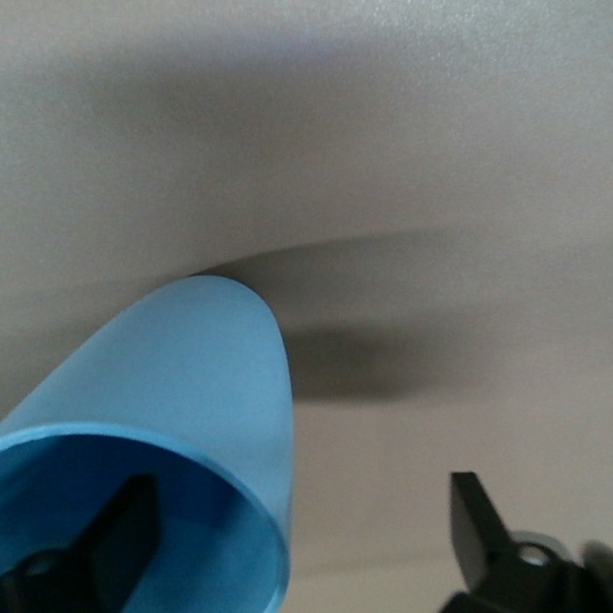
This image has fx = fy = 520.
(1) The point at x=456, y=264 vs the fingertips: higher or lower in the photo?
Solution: higher
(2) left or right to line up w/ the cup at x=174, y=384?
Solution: left
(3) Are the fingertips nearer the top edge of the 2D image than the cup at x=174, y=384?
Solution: no
